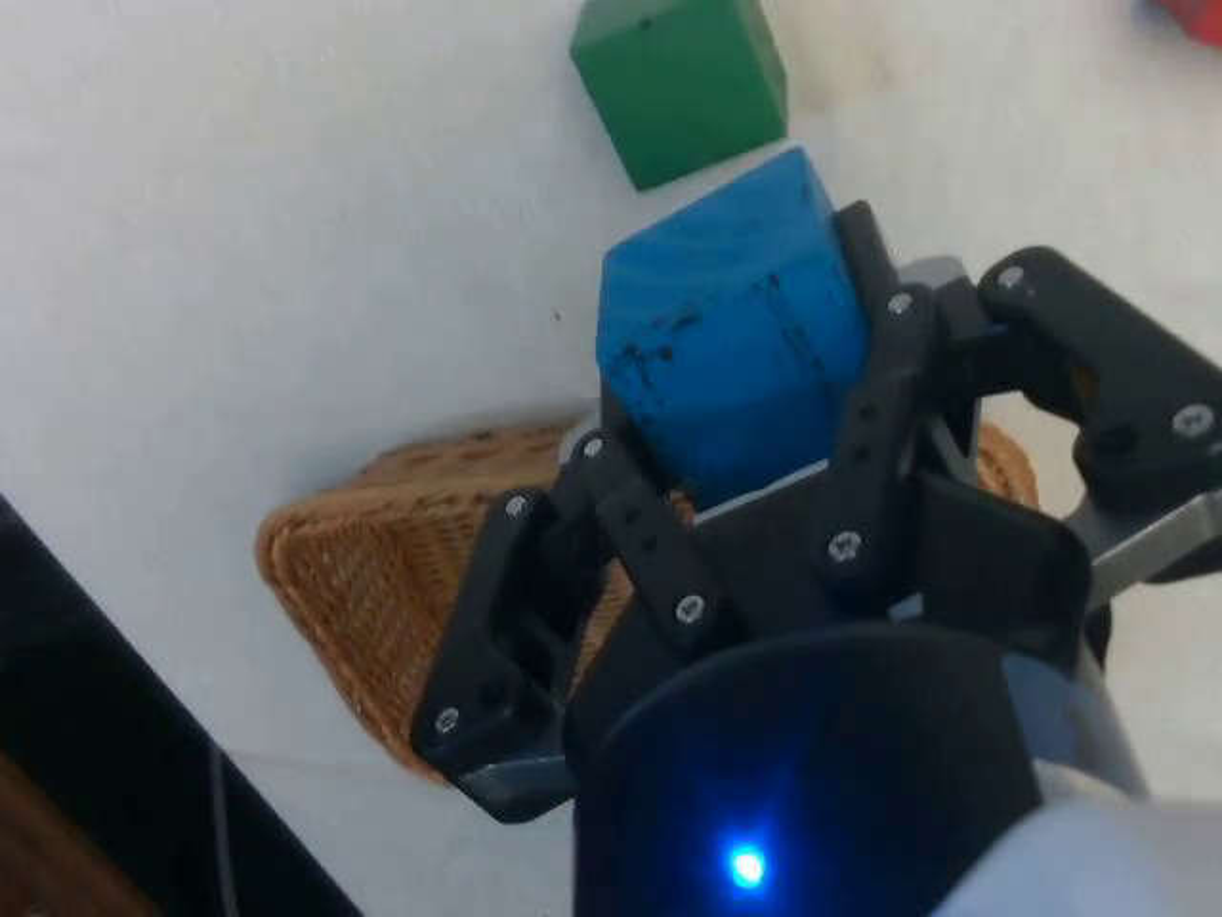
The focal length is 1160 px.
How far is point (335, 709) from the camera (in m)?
0.63
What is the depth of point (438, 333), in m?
0.47
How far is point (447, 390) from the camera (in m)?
0.48
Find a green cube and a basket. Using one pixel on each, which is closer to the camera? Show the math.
Green cube: at (682, 81), depth ≈ 34.1 cm
Basket: at (375, 583), depth ≈ 51.7 cm
Depths: 34.1 < 51.7
Closer to the camera: green cube
